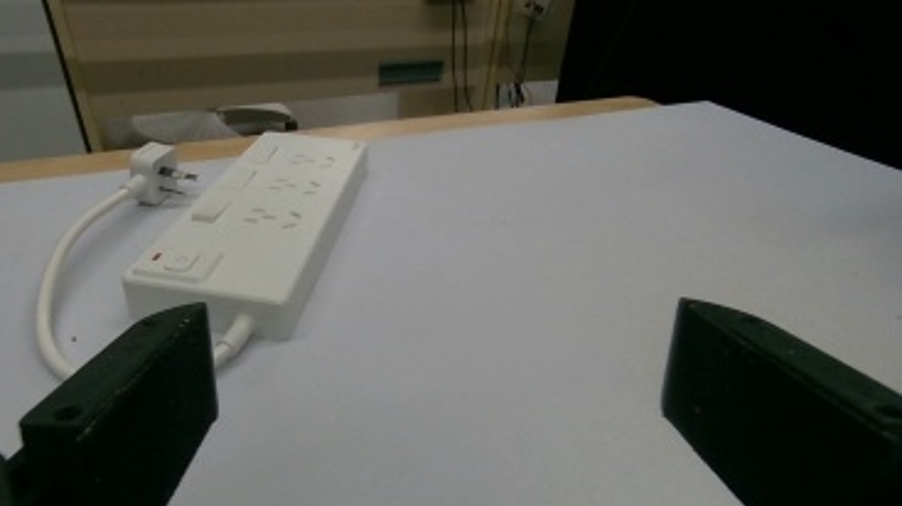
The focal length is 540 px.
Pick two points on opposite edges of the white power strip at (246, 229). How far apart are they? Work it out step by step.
Real size ≈ 8.9 cm
Opposite edges: (193, 206), (323, 264)
Size in pixels = sqrt((323 - 193)^2 + (264 - 206)^2) = 142 px
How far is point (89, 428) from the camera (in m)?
0.063
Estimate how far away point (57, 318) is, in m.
0.275
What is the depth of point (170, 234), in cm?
29.9
